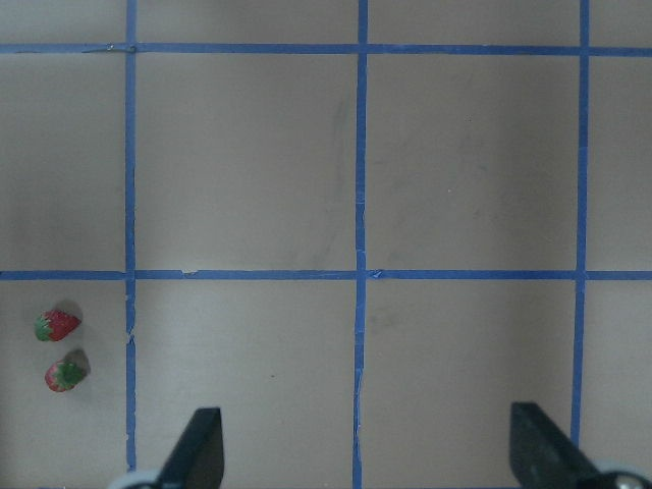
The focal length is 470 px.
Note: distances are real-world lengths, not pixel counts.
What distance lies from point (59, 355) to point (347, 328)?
0.308m

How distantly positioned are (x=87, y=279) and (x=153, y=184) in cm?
12.2

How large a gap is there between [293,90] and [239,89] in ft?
0.183

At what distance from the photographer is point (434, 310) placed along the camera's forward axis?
50.5 cm

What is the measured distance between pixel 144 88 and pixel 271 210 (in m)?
0.182

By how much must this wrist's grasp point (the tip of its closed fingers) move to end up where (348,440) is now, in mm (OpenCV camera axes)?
(11, 152, 350)

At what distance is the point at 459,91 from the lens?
49.3 cm

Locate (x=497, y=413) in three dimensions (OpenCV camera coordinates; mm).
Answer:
(184, 181, 511)

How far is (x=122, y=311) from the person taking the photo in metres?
0.500

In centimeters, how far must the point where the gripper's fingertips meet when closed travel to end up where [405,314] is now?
35.2

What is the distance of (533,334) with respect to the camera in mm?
507

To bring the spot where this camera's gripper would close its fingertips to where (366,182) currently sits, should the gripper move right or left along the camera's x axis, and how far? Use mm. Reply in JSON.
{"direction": "right", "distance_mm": 29}

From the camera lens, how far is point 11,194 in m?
0.492

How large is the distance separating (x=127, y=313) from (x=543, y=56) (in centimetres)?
51.3

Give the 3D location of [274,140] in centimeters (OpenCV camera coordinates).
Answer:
(-5.5, -11.0, 49.4)

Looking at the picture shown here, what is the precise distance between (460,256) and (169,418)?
356 mm

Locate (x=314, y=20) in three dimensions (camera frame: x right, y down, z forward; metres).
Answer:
(-0.013, -0.233, 0.488)

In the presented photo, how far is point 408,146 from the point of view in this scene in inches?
19.51

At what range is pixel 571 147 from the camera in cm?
49.7

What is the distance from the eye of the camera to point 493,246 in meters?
0.502

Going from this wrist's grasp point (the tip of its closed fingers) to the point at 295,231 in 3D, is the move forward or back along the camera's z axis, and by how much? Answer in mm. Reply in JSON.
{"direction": "forward", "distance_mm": 338}

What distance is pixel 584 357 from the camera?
0.509 m
